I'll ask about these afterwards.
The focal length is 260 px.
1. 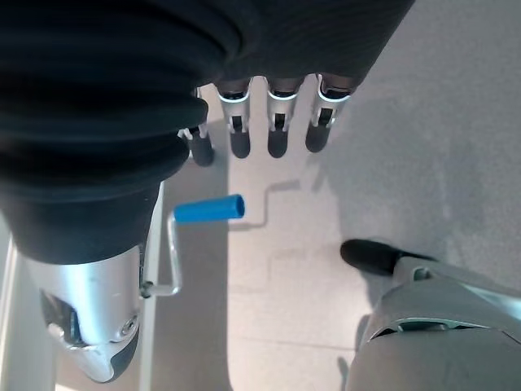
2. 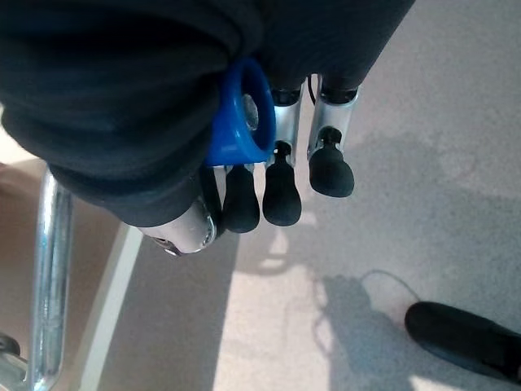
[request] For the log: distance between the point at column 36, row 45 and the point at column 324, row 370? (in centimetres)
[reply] Around 48 cm
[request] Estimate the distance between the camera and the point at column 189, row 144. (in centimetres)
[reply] Around 7 cm
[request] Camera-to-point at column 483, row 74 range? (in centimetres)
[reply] Around 46 cm
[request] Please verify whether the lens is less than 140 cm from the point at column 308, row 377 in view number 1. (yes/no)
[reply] Yes
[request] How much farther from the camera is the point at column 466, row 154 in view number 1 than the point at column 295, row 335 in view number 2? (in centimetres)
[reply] 11 cm
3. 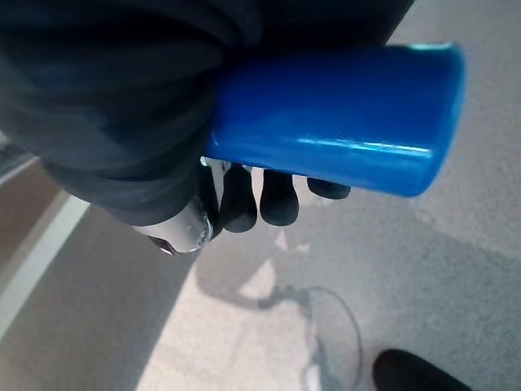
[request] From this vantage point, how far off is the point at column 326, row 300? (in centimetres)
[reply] Around 38 cm
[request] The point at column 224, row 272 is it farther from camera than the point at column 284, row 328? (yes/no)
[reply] Yes
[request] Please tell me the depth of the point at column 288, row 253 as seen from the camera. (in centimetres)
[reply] Around 42 cm
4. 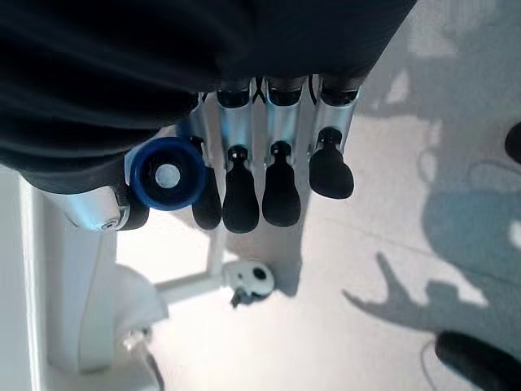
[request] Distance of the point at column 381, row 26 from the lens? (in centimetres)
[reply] Around 7 cm
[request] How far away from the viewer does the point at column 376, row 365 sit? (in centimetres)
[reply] Around 54 cm
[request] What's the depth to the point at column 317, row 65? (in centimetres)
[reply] Around 8 cm
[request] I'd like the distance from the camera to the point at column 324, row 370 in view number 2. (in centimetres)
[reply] Around 40 cm
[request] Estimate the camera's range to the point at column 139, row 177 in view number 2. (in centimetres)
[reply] Around 7 cm
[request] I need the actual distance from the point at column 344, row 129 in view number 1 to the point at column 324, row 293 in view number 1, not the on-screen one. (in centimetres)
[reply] Around 41 cm
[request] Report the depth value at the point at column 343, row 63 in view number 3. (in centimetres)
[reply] Around 6 cm
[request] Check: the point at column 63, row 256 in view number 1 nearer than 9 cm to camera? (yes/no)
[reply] Yes
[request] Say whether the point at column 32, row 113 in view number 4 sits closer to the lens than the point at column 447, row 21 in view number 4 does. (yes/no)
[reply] Yes
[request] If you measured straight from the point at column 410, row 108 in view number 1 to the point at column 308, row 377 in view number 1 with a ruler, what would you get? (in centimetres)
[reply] Around 67 cm
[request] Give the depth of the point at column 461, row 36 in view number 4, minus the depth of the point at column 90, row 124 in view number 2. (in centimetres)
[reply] 36 cm
